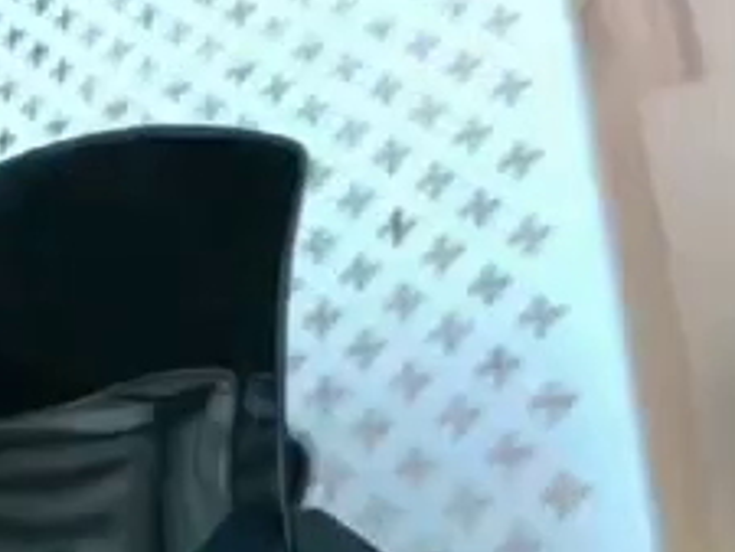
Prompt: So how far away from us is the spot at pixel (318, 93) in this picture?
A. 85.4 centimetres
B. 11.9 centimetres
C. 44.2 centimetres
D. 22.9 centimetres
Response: D.

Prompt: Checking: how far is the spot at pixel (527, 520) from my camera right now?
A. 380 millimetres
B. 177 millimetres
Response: B.

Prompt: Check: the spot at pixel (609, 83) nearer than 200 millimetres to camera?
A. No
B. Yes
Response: A.

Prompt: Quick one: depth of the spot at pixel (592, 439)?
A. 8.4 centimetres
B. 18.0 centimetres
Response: B.

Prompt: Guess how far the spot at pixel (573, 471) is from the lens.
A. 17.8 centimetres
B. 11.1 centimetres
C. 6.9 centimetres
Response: A.

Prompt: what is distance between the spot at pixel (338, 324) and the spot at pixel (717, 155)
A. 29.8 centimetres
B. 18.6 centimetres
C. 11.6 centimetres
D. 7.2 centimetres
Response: B.

